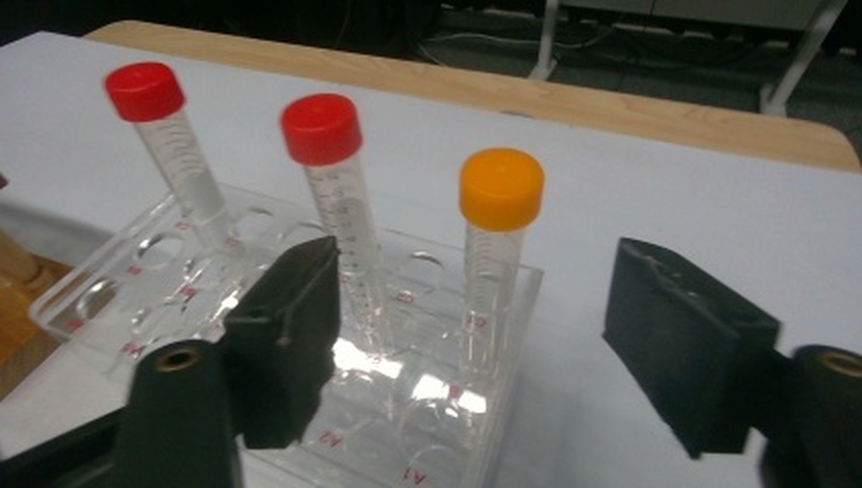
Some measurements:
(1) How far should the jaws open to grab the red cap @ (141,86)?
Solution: 20 millimeters
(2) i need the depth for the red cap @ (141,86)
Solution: 135 millimeters
